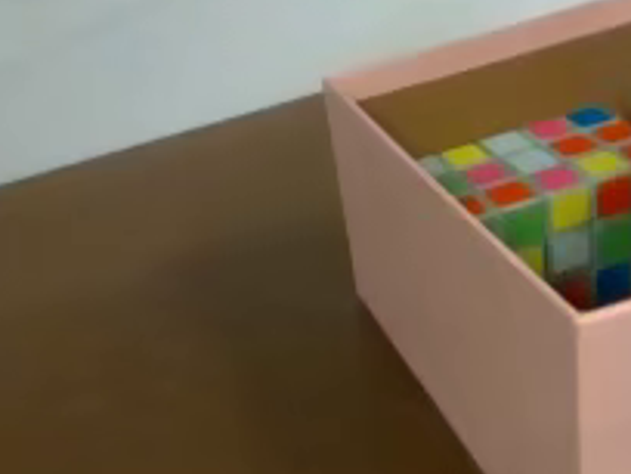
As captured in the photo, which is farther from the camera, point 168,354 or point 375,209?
point 168,354

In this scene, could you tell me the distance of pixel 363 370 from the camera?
0.399 m

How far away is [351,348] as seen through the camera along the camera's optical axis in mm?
411

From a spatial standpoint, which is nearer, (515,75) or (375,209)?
(375,209)

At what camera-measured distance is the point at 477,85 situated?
1.353ft

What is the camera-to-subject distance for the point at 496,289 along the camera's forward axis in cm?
28.1

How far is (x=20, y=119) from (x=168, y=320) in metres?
0.211

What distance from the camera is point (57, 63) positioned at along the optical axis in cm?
58.4

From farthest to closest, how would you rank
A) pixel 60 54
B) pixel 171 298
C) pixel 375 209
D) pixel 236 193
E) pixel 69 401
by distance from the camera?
1. pixel 60 54
2. pixel 236 193
3. pixel 171 298
4. pixel 69 401
5. pixel 375 209

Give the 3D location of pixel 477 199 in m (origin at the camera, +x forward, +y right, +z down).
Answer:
(0.382, 0.059, -0.014)

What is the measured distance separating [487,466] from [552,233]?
0.095 m

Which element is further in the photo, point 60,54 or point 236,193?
point 60,54

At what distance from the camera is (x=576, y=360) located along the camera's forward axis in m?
0.244

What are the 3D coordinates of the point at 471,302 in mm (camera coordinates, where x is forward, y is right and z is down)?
(304, 45, 19)

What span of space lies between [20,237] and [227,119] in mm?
159

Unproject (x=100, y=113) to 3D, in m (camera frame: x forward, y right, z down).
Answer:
(0.606, -0.132, -0.076)

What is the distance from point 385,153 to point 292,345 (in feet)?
0.363

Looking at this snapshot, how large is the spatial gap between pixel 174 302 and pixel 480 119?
0.159 meters

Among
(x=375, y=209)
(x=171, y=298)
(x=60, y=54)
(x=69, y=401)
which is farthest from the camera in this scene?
(x=60, y=54)

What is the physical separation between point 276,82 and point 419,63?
0.239 metres

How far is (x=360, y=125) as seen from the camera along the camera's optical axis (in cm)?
36.2

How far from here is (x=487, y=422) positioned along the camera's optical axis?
0.321 meters

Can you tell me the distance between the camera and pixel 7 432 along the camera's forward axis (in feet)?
1.303
